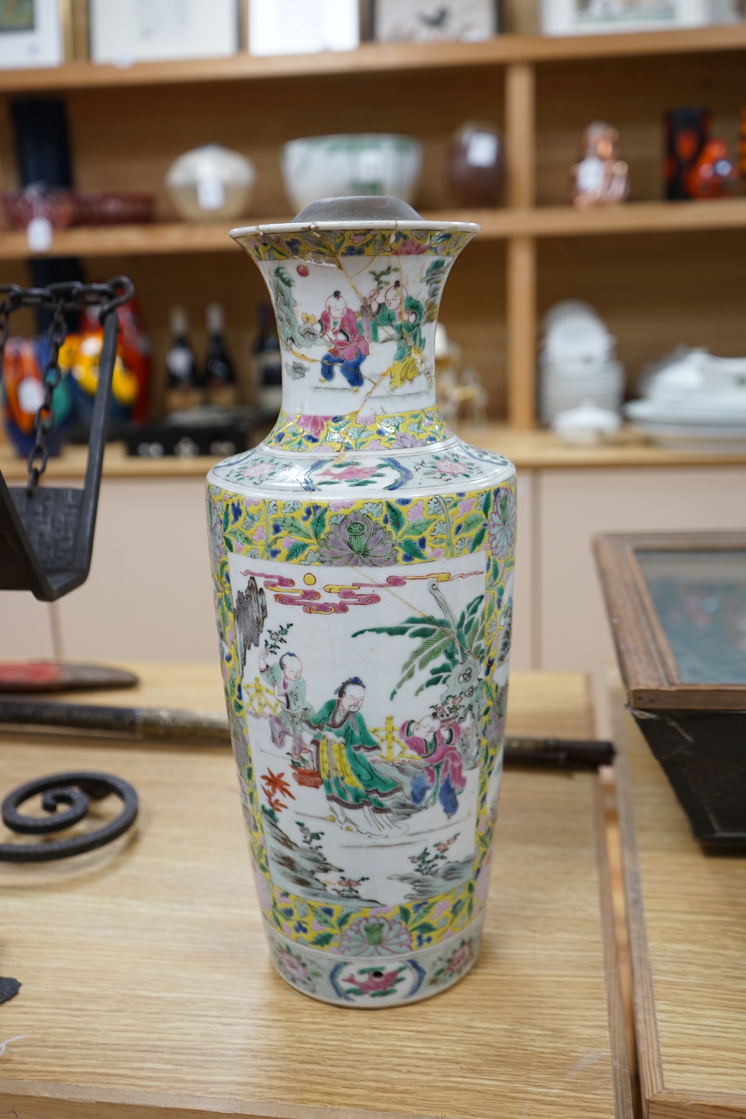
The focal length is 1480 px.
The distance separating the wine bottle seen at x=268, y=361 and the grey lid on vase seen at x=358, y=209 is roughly 176 centimetres.
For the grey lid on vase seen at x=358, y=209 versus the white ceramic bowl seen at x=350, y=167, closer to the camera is the grey lid on vase.
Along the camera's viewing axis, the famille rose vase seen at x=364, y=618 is 88 centimetres out.
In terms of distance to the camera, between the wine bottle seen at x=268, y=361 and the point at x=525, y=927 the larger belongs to the wine bottle seen at x=268, y=361.
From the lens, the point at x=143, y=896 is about 106 centimetres away.
